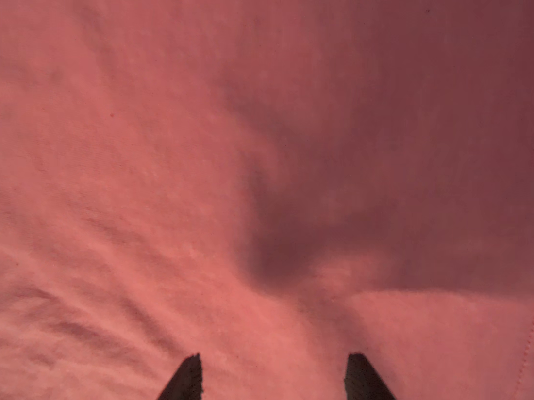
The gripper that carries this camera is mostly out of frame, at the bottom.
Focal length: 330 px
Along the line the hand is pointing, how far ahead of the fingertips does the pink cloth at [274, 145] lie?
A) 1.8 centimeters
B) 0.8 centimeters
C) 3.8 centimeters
C

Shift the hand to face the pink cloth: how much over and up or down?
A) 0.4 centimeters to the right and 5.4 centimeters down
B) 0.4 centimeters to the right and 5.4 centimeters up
B

